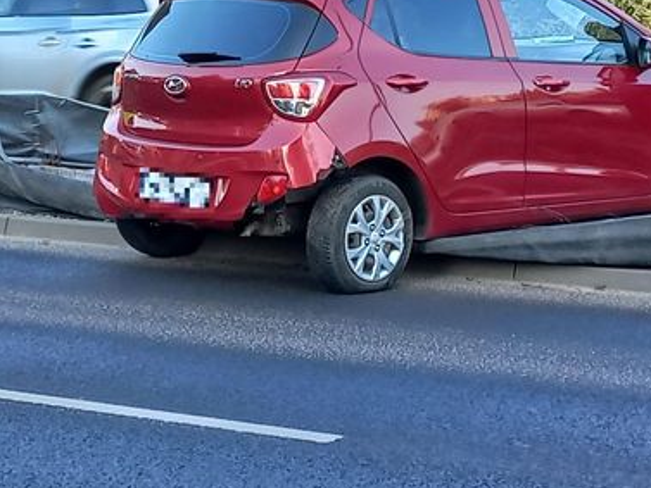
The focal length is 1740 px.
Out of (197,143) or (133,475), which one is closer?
(133,475)

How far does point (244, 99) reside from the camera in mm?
8993

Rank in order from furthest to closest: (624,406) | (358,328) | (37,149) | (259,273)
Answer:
(37,149) > (259,273) > (358,328) > (624,406)

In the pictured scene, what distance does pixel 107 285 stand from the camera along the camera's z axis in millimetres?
9560

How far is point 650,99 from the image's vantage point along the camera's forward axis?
10.3 m

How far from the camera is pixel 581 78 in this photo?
10.0 metres

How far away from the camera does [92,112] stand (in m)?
13.3

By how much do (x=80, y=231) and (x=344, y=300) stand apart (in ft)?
8.69

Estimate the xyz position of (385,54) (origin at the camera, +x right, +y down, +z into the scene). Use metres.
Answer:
(0.32, -1.01, 9.23)

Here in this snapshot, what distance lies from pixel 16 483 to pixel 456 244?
447 cm

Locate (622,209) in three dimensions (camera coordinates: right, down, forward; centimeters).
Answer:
(175, -21, 1035)

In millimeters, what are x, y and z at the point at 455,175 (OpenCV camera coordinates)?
(706, -377, 9523)

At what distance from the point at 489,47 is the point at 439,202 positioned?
955 millimetres

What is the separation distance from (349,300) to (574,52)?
7.12 ft

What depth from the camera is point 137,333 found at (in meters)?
8.22

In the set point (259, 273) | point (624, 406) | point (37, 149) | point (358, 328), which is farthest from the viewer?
point (37, 149)

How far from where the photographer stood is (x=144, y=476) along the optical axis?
5.78m

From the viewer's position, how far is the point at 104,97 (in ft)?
47.8

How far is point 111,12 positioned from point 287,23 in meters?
5.68

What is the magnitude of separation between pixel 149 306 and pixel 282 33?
1592 mm

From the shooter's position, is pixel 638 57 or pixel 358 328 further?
pixel 638 57

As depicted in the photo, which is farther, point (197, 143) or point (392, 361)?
point (197, 143)

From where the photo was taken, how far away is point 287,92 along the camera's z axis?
8.91 m
